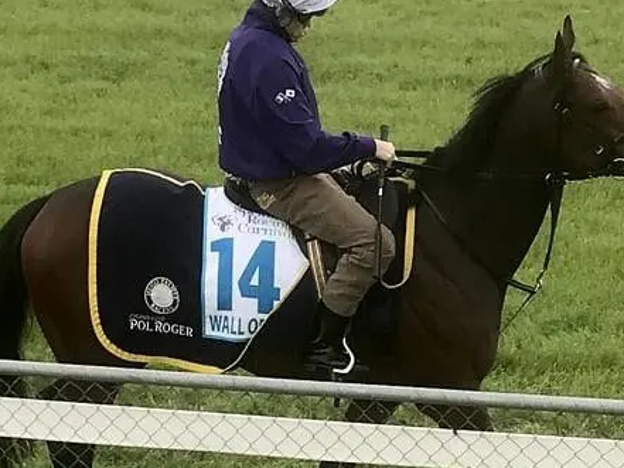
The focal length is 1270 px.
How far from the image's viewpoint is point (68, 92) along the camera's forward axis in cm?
1364

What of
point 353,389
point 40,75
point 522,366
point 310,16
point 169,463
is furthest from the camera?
point 40,75

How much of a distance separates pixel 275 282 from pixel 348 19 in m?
11.9

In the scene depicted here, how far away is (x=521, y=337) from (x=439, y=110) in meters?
5.46

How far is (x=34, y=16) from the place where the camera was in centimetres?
1678

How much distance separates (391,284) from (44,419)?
1.78 m

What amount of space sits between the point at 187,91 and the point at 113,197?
8637 mm

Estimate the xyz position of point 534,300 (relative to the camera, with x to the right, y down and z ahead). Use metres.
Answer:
(1.43, 0.43, 8.22)

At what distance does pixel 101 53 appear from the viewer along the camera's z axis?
1518 centimetres

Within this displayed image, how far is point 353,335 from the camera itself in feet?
17.5

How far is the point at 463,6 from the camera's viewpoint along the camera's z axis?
1730 cm

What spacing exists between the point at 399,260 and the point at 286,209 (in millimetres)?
530

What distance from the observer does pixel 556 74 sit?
17.0 ft

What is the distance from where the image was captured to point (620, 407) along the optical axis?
3.61 meters

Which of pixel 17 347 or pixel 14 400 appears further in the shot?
pixel 17 347

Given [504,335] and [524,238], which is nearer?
[524,238]

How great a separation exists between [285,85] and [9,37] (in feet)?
38.5

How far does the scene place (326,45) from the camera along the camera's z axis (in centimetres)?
1547

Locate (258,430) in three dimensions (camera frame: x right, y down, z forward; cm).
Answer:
(-17, 60, 390)

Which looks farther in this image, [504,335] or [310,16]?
[504,335]

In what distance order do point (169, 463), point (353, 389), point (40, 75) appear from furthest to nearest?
point (40, 75)
point (169, 463)
point (353, 389)

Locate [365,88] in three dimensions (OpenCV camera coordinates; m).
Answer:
(0.58, -1.56, 13.78)

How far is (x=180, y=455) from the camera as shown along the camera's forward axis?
6.23 m
